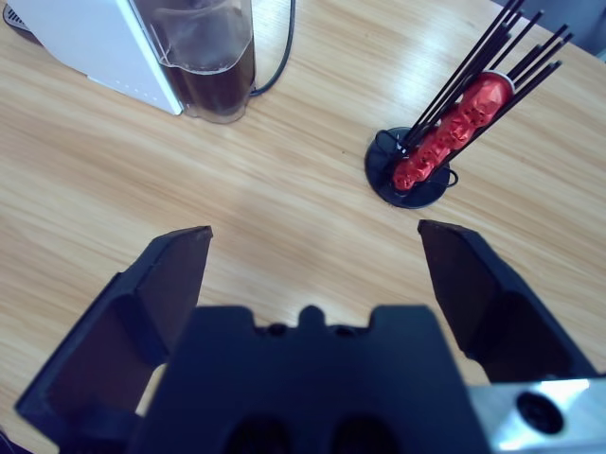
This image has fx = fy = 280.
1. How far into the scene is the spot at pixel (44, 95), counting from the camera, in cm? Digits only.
32.4
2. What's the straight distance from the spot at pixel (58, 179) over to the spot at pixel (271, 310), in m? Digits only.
0.278
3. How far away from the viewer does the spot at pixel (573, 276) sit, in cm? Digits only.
36.2
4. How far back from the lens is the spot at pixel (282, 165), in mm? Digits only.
344
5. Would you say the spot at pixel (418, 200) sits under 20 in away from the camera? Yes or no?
yes
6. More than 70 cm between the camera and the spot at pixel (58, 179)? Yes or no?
no
